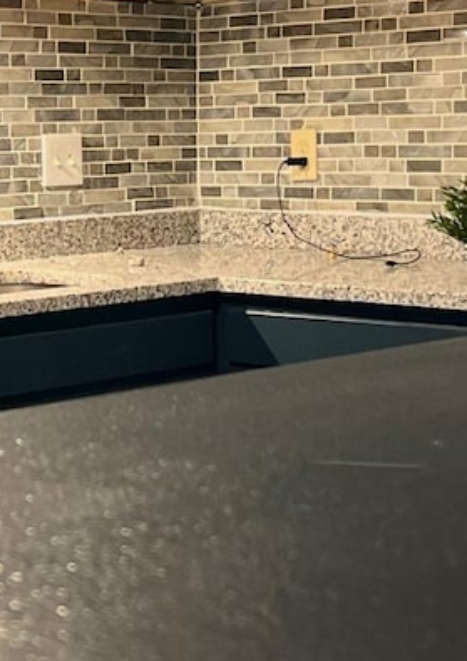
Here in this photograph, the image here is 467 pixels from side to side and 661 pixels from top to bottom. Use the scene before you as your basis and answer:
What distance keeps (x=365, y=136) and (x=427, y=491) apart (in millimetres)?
3713

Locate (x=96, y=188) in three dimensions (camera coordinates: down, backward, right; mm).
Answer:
(-393, -4287, -379)

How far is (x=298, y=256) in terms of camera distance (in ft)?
13.4

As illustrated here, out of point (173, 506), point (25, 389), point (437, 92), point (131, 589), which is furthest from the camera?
point (437, 92)

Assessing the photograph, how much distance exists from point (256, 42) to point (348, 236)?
0.64 meters

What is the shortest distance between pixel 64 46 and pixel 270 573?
3.87 m

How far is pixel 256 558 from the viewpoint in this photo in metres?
0.42

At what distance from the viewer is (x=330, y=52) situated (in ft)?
13.8

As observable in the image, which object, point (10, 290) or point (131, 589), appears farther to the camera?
point (10, 290)

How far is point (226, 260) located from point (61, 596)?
3.68 m

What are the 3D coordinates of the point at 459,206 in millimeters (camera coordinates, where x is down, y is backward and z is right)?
(-271, -3424, 491)

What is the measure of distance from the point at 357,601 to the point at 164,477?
164 mm

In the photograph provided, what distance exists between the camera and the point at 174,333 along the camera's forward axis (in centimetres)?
356

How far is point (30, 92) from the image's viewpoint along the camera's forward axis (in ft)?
13.4

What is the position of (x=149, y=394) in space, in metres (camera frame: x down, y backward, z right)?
(0.03, -0.72, -0.04)

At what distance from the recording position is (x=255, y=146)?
4446 mm

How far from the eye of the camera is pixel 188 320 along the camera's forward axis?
11.8ft

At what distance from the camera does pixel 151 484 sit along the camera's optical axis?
53cm

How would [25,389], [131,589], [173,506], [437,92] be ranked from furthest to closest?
1. [437,92]
2. [25,389]
3. [173,506]
4. [131,589]

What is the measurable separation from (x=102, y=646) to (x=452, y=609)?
8 cm

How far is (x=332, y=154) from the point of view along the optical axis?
4241mm

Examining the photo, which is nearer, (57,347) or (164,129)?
(57,347)

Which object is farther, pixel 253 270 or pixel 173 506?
pixel 253 270
